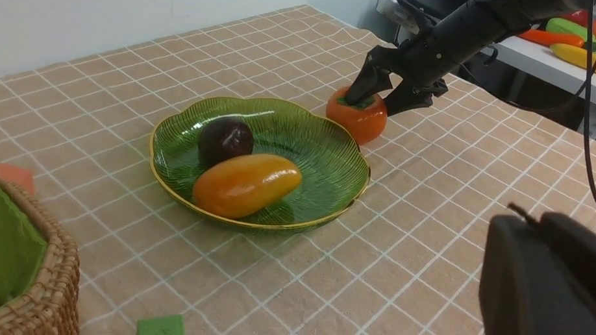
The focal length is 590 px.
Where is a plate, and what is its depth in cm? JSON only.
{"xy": [295, 134], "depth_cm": 74.8}
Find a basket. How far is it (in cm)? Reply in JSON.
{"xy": [41, 313], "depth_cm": 35.3}
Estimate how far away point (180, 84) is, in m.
0.86
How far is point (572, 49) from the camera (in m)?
1.22
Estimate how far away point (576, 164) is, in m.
0.86
